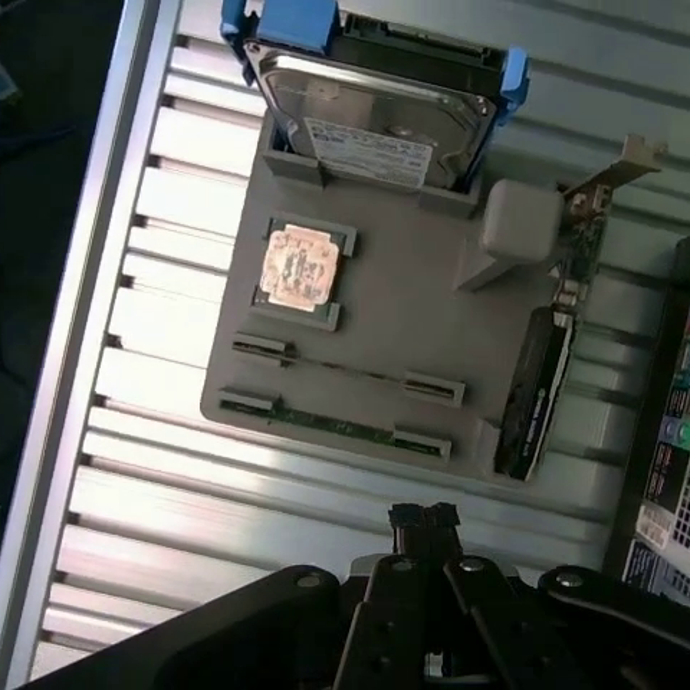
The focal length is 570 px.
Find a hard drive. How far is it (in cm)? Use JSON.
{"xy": [390, 104], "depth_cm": 22.8}
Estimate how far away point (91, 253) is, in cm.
36.6
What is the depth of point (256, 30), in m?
0.211
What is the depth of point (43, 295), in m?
1.134
